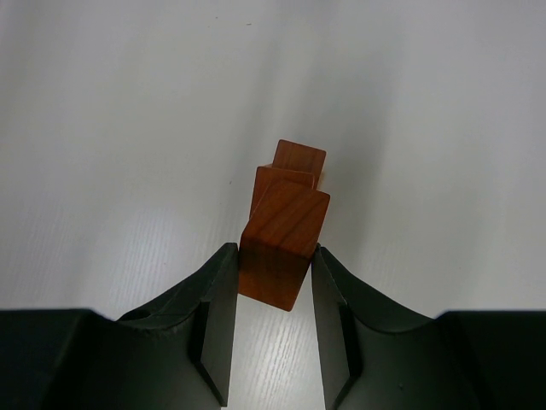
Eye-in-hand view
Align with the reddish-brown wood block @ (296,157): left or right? Right
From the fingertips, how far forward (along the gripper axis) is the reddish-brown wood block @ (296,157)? 7.2 cm
